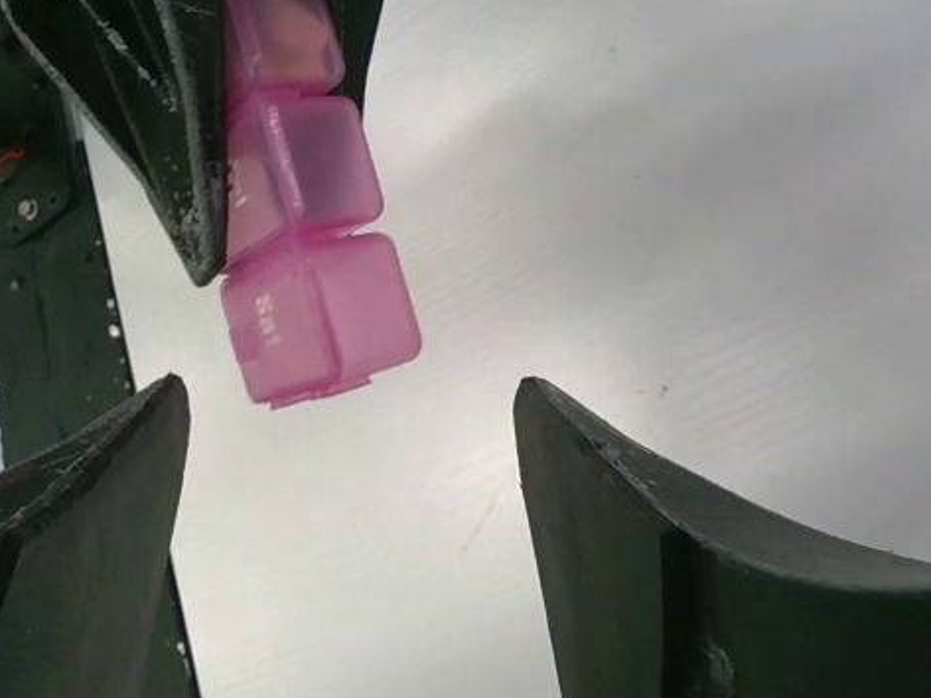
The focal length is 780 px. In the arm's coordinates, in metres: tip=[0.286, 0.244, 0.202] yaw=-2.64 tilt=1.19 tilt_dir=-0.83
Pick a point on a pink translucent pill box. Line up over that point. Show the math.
Pink translucent pill box: pixel (318, 310)
Where the gripper would land: (353, 397)
Error right in the picture ≈ 0.002 m
Error up in the picture ≈ 0.014 m
Picture right, in the arm's axes = (cos(yaw), sin(yaw)) = (cos(-2.64), sin(-2.64)) = (-0.877, -0.481)
Picture up, in the arm's axes = (-sin(yaw), cos(yaw)) = (0.481, -0.877)
Move = error right · picture right + error up · picture up = 0.002 · (-0.877, -0.481) + 0.014 · (0.481, -0.877) = (0.005, -0.013) m
Goal = tip + move = (0.286, 0.244) + (0.005, -0.013) = (0.291, 0.231) m
Length of the move = √(0.005² + (-0.013)²) = 0.014 m
Lined up to begin with (within 0.02 m)? 0.014 < 0.02, so yes
